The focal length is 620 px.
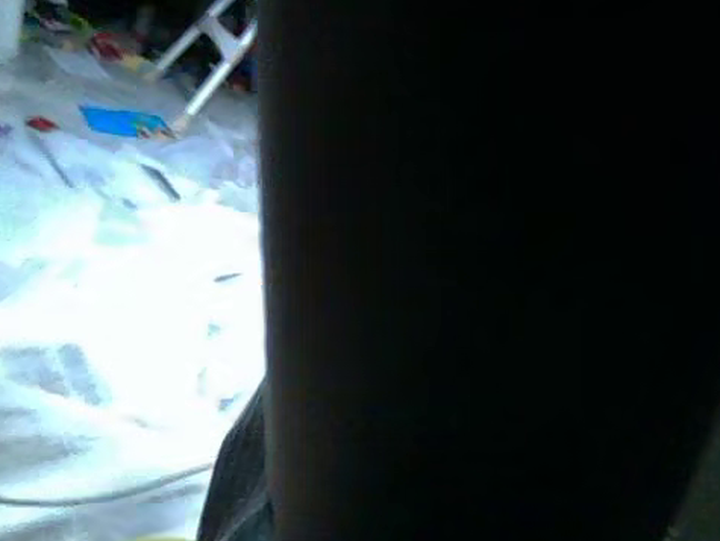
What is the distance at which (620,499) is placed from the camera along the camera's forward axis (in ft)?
0.216

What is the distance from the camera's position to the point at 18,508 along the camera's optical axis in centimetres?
86.6

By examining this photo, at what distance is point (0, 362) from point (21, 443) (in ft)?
0.613

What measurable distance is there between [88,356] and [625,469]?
1.225m

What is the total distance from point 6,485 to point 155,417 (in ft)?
0.878

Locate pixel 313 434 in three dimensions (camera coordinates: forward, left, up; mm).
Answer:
(68, 5, -18)

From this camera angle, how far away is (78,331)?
1196 millimetres

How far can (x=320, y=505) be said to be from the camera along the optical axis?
7.0 cm

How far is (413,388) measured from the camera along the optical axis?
0.062 metres

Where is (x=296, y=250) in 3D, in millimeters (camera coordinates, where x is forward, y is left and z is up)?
(62, 7, 2)

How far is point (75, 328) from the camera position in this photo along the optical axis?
3.945ft

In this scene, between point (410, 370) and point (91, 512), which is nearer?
point (410, 370)

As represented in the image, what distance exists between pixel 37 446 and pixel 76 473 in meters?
0.080

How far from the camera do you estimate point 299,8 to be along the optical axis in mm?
55

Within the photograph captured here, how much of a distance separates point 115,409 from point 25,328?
0.853 feet

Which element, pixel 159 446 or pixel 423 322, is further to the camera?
pixel 159 446

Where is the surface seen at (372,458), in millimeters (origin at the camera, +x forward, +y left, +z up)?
(66, -1, -20)

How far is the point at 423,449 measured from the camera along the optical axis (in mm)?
64

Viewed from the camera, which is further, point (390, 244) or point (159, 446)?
point (159, 446)

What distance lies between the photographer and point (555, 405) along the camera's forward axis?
0.061 metres

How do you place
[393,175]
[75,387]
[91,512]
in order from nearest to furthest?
[393,175] → [91,512] → [75,387]

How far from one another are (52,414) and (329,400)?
3.622 ft

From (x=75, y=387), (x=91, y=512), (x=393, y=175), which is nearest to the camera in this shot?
(x=393, y=175)
